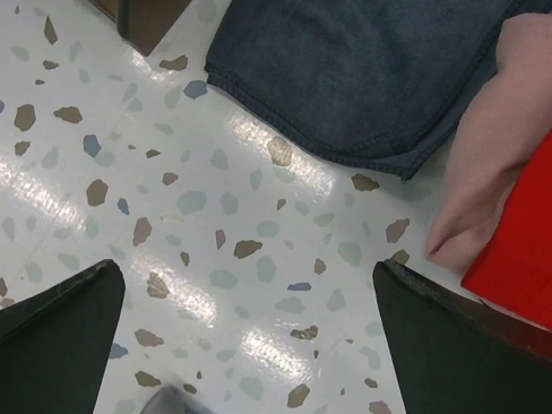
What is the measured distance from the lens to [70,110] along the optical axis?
0.979 feet

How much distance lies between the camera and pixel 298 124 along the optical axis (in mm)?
297

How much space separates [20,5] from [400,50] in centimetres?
25.6

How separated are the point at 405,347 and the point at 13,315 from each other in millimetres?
99

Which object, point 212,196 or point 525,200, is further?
point 212,196

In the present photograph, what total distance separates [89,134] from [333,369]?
23.9 cm

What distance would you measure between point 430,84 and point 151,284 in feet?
0.77

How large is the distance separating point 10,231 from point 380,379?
285 mm

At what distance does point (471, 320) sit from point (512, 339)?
10 millimetres

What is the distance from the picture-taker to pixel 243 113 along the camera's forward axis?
305 mm

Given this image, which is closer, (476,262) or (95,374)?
(95,374)

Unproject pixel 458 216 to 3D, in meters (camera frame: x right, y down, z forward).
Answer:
(0.075, 0.004, 0.186)

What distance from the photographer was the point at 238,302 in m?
0.31

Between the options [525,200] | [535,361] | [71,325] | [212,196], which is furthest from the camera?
[212,196]

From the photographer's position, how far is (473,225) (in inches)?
7.29

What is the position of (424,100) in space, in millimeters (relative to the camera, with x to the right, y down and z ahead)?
(97, -70, 298)

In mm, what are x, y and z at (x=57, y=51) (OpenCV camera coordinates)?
(-149, -106, 295)

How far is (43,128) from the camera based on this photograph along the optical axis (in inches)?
11.74

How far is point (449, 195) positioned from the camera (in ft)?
0.61

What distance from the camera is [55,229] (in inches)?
11.95

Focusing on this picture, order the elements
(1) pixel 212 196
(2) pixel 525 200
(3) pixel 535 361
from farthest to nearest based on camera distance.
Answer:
(1) pixel 212 196
(2) pixel 525 200
(3) pixel 535 361

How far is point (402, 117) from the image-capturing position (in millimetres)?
298

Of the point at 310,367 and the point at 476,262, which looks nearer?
the point at 476,262
